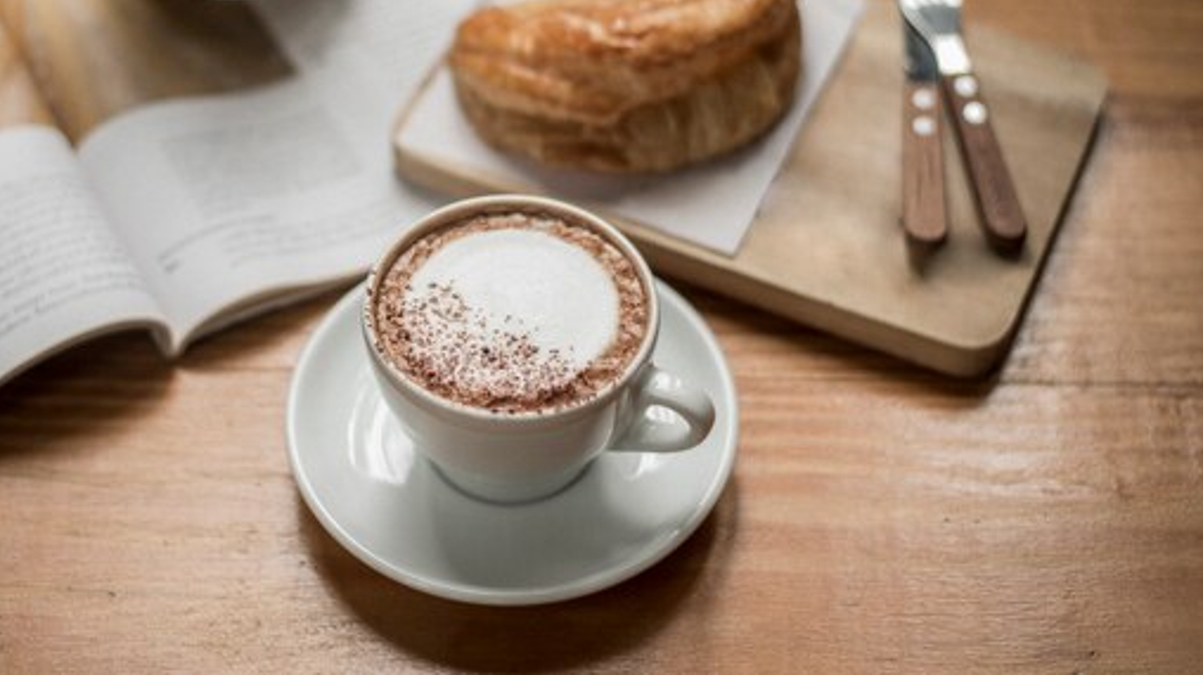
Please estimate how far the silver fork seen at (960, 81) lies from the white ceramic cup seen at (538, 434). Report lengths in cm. 25.9
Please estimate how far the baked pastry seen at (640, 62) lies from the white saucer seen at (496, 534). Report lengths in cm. 18.9
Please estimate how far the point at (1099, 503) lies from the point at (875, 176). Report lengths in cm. 15.2
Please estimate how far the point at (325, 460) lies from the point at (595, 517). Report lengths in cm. 9.3
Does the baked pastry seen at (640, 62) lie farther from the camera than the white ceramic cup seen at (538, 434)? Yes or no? yes
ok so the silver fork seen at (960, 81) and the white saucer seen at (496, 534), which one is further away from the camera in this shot silver fork
